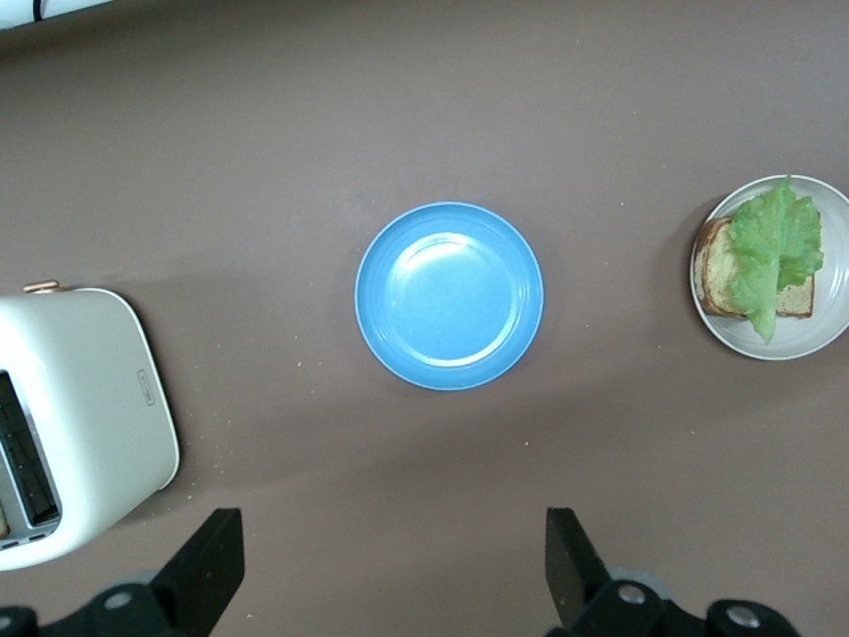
Quick check: how far is the blue plate @ (449, 279) from the bread slice @ (714, 262)? Answer in a sentence.
In the real scene, the blue plate @ (449, 279) and the bread slice @ (714, 262) are separated by 10.7 inches, point to point.
What distance is the toaster @ (89, 447) from the camera at? Answer in a sentence.
The distance from the camera to the toaster @ (89, 447) is 16.7 inches.
Quick check: width of the blue plate @ (449, 279)? Tell me briefly.
The width of the blue plate @ (449, 279) is 7.8 inches.
i need the depth for the bread slice @ (714, 262)
Answer in a sentence.
The camera sees the bread slice @ (714, 262) at a depth of 20.5 inches.
